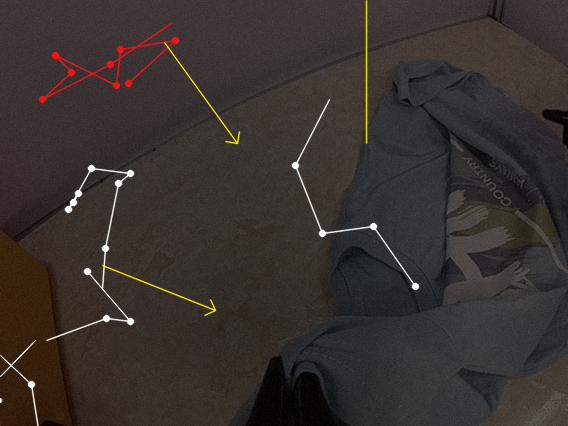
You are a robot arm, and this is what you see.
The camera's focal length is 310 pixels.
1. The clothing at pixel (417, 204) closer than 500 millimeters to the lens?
Yep.
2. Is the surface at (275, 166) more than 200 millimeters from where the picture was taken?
Yep.
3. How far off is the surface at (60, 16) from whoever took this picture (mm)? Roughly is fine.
Approximately 259 millimeters.
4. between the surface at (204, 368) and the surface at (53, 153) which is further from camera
The surface at (53, 153).
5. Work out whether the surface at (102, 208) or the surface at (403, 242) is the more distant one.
The surface at (102, 208).
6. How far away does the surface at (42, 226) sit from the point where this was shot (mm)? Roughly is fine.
Approximately 422 millimeters.
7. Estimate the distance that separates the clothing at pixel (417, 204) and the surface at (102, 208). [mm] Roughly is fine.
Approximately 416 millimeters.
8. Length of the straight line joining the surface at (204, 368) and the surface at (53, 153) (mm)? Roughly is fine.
Approximately 389 millimeters.
